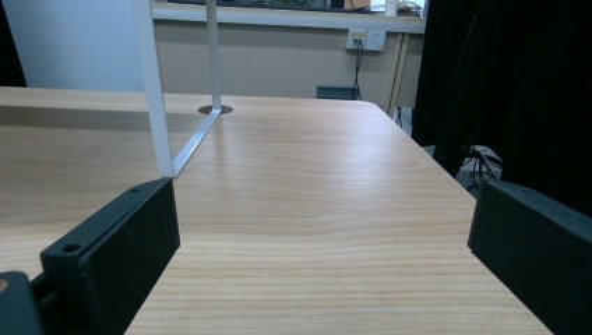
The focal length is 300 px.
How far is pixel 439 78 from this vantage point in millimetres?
1249

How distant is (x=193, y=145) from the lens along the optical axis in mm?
302

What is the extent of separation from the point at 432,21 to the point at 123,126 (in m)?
1.204

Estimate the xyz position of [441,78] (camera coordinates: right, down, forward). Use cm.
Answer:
(60.9, -37.2, 124.7)

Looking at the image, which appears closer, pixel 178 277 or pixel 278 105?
pixel 178 277

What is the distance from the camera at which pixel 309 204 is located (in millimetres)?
223

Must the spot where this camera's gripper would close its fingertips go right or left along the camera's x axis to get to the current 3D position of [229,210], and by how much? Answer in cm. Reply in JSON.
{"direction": "left", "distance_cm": 5.5}

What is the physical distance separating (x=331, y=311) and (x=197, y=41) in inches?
60.24

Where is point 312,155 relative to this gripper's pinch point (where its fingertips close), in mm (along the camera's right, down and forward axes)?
(9, -21, 195)

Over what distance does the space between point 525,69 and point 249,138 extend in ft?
3.862

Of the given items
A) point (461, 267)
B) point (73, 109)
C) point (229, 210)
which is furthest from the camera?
point (73, 109)

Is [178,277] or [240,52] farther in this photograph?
[240,52]

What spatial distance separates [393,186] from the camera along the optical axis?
0.839 feet

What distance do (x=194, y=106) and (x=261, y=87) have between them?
1.112 meters

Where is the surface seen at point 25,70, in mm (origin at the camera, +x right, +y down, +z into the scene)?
(-1317, -481, 1474)

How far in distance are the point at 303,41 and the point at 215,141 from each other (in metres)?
1.240

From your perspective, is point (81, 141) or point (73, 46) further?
point (73, 46)

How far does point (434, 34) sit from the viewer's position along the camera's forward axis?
117.8 centimetres

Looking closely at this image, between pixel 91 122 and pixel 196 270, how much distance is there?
307mm

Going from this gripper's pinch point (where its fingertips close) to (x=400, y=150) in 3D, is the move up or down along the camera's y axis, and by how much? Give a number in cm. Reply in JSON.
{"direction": "up", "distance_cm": 2.9}

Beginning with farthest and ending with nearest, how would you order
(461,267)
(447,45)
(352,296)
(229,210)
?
(447,45), (229,210), (461,267), (352,296)

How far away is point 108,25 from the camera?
1.388 m

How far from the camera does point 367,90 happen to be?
152.4 centimetres

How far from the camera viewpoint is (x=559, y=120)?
973 mm

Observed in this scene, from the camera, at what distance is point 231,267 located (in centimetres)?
16.3

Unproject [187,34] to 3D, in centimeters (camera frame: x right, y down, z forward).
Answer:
(-50.3, -63.3, 141.9)

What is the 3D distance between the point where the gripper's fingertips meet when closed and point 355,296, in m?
0.069
